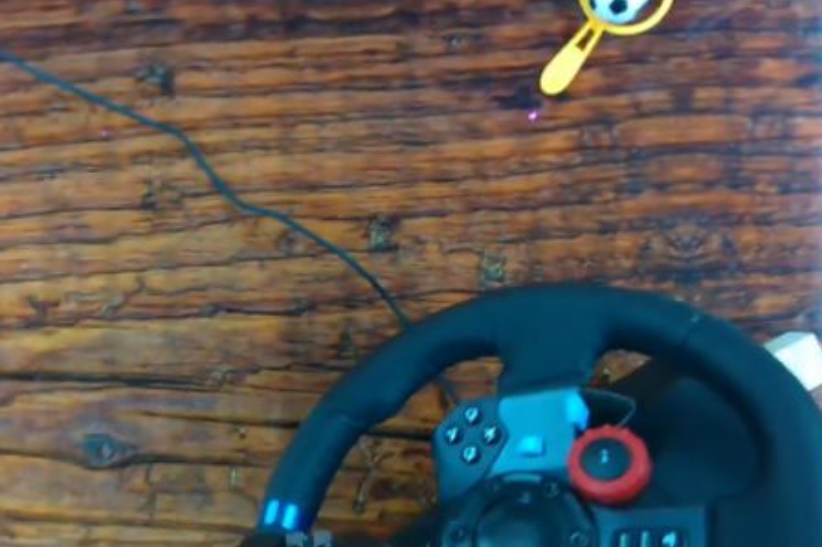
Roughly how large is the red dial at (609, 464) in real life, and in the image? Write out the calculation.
Actual span ≈ 3.5 cm
Endpoints: (609, 426), (609, 503)
Span in the image = 503 - 426 = 77 px
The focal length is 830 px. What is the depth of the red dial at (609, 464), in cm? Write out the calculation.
Depth = focal length · actual span / span in the image = 830 · 3.5 / 77 = 37.7 cm
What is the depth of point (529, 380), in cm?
42.2
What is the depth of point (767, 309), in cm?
53.6
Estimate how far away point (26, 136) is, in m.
0.553
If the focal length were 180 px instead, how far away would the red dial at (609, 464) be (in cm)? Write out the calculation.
Depth = focal length · actual span / span in the image = 180 · 3.5 / 77 = 8.2 cm
